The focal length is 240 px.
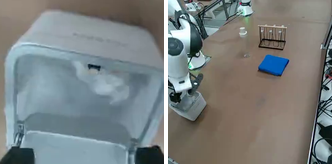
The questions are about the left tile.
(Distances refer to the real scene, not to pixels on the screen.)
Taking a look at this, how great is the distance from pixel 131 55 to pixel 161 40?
11.9cm

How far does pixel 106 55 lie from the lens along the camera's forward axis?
19.8 cm

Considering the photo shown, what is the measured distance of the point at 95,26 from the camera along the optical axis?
0.860 feet

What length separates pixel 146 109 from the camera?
250 millimetres

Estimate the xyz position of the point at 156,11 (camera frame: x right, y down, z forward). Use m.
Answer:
(0.092, -0.087, 0.283)

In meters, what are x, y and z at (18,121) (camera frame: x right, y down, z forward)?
(-0.064, 0.040, 0.248)

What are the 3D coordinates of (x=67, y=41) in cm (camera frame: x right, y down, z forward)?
(-1.2, -3.6, 21.1)

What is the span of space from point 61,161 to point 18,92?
0.310ft

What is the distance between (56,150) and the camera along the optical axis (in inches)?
10.78

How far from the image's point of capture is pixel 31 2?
292 mm

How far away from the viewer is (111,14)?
29.1cm

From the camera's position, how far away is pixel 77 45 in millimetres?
208

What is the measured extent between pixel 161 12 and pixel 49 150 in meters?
0.212

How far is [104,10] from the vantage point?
28.8 cm

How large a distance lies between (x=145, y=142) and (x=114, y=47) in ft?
0.344

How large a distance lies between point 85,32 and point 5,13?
4.86 inches

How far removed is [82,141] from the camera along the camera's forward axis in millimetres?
291

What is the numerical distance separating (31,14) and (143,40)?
14.5cm
